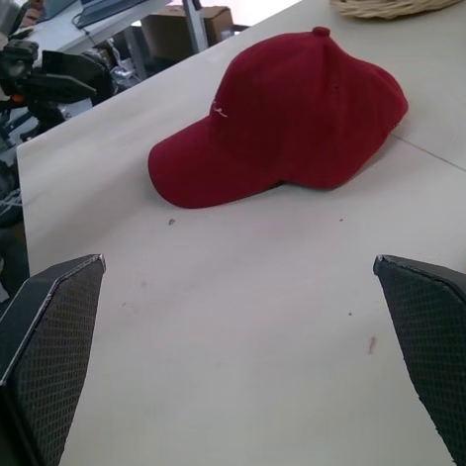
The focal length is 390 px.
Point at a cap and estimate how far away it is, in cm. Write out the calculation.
Location: (283, 120)
Edge pixels: (213, 206), (350, 55)
Span in pixels = √((350 - 213)² + (206 - 55)²) = 204 px
True span ≈ 18.6 cm
Depth = focal length × true span / span in pixels = 390 × 18.6 / 204 = 35.6 cm
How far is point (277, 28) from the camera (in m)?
0.675
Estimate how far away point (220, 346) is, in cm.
28.8
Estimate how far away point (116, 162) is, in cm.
52.6
